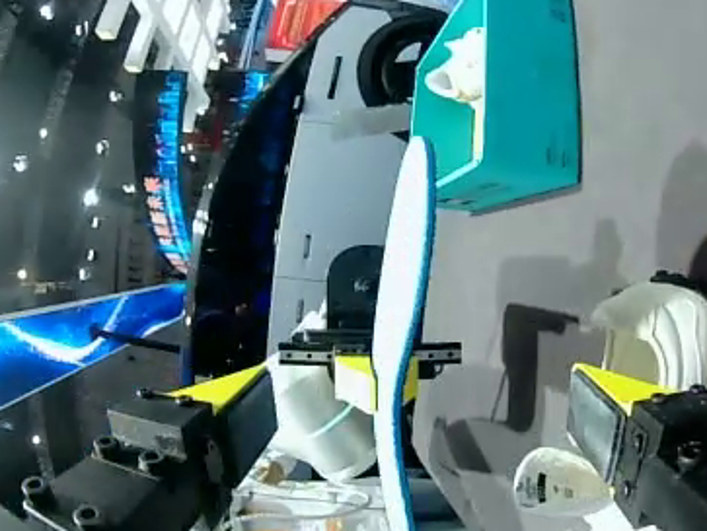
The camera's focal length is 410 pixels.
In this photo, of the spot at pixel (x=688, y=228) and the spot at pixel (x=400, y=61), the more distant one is the spot at pixel (x=400, y=61).
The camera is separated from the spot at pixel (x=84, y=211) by five hundred forty-one centimetres.
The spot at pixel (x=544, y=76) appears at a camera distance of forty-three centimetres.
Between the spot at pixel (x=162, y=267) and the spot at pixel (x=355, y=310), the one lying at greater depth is the spot at pixel (x=162, y=267).
